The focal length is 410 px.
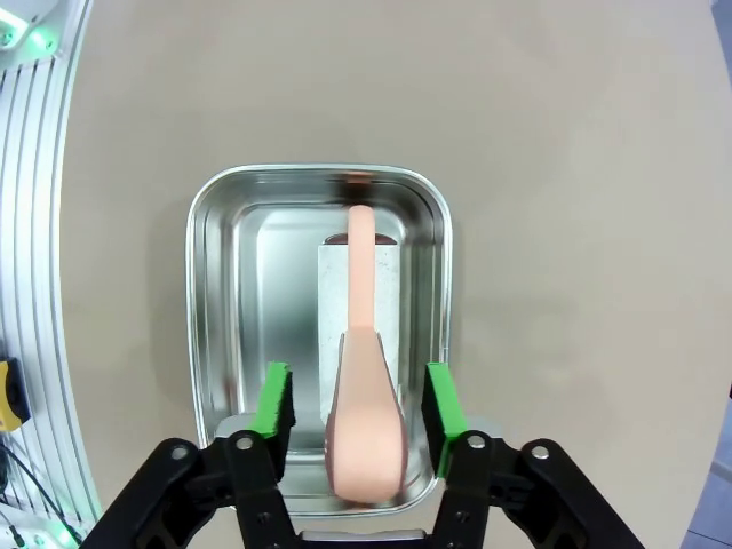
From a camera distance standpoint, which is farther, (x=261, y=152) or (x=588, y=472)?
(x=588, y=472)

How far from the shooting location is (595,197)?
0.263m

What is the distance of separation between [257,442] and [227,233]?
16.1 cm

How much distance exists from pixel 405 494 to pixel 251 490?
157 mm

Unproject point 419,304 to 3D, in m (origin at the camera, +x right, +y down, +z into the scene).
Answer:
(0.030, 0.012, 0.239)

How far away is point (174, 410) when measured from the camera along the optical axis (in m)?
0.245

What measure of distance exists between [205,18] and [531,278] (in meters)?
0.283

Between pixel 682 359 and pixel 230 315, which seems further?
pixel 682 359

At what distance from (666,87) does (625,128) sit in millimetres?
79

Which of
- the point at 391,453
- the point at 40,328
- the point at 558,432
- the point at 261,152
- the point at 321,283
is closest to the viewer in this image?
the point at 391,453

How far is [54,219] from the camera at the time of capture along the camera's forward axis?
0.360 meters

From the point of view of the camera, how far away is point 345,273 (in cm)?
20.6

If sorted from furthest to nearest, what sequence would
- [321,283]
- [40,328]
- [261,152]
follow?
1. [40,328]
2. [261,152]
3. [321,283]

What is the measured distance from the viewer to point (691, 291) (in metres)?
0.280

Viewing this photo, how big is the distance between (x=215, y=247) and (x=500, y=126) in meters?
0.195

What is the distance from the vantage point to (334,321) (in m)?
0.213

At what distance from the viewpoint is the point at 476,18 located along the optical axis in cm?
24.4

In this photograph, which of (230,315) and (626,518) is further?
(626,518)

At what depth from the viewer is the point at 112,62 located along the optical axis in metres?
0.220

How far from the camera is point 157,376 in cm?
24.2

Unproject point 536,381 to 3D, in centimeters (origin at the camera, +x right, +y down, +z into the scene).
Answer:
(11.9, 6.9, 26.9)

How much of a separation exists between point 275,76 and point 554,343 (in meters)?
0.258

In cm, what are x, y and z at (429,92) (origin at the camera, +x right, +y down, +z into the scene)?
(4.0, -12.3, 24.5)
